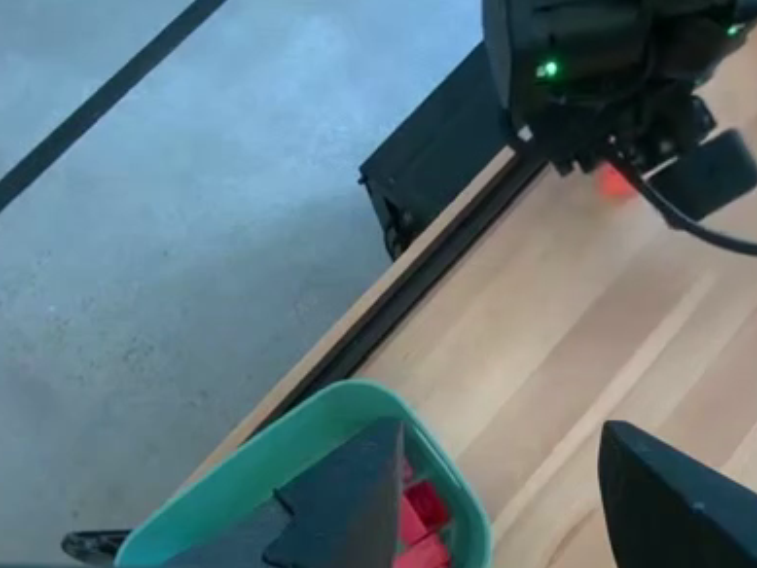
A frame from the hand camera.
- How far forward along the gripper's axis does the teal bin @ (351, 403) sit relative to the gripper's fingertips?
- Approximately 0.267 m
- Is the teal bin @ (351, 403) left or right of the gripper, and by how much?
- Left by 0.071 m
